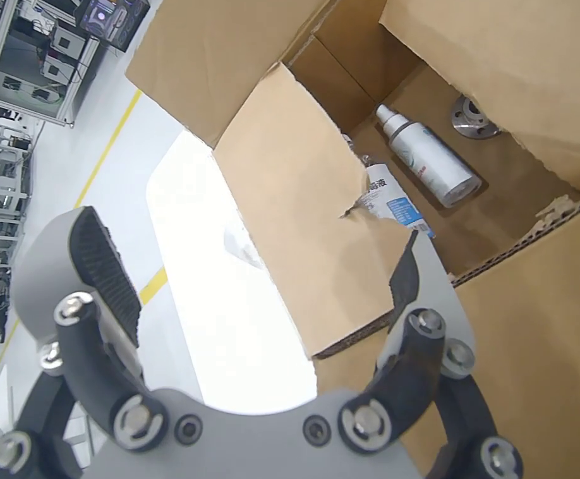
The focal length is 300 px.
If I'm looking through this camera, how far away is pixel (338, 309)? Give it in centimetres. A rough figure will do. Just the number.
22
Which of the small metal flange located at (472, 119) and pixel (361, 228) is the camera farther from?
small metal flange located at (472, 119)
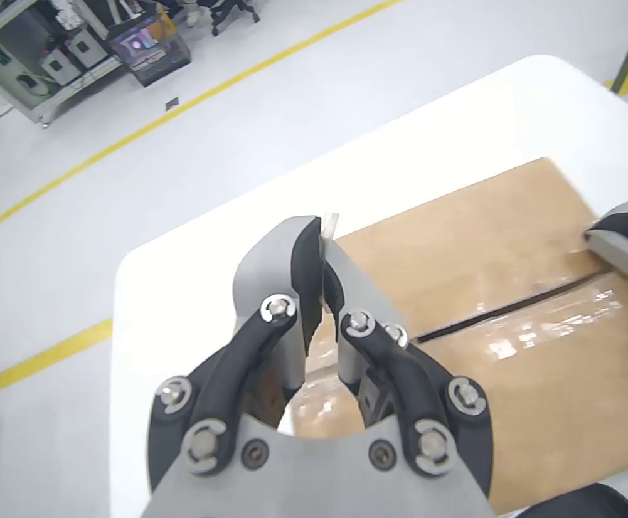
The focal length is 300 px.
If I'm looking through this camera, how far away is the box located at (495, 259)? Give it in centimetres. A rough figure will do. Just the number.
25
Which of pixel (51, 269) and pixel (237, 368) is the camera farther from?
pixel (51, 269)
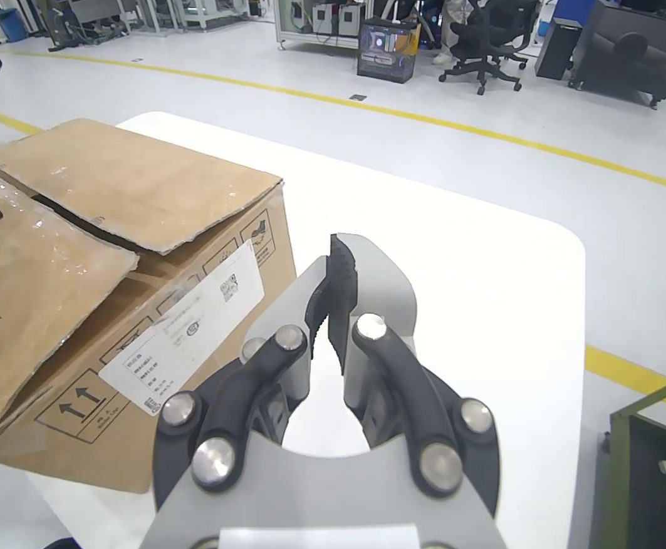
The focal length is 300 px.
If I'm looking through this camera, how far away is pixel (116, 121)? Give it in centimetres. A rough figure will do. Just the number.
210
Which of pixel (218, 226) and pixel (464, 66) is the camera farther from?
pixel (464, 66)
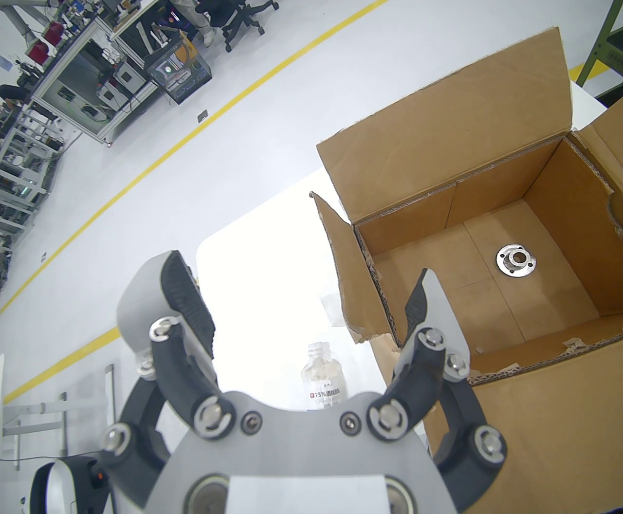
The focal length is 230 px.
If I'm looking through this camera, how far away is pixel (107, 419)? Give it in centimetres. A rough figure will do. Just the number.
144
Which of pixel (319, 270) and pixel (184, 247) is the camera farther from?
pixel (184, 247)
